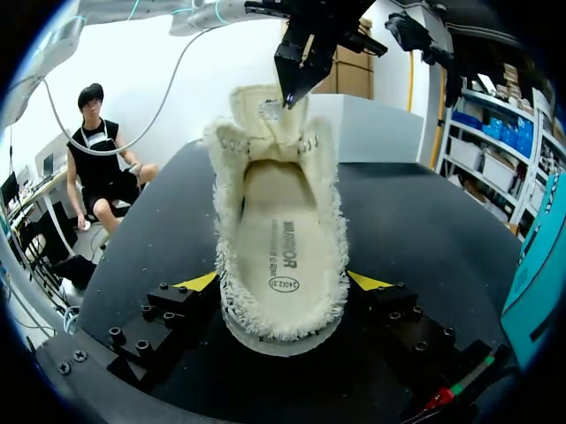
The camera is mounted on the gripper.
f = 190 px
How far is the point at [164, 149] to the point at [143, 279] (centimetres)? approx 159.1 centimetres
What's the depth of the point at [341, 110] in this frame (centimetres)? Roughly 30.7 centimetres from the viewpoint.
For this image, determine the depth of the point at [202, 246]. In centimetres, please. Estimated at 15.7 centimetres.
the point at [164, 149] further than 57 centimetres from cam Yep.
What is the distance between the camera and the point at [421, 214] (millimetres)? 210 millimetres, roughly.
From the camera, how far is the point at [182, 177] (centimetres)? Depth: 29.7 centimetres.
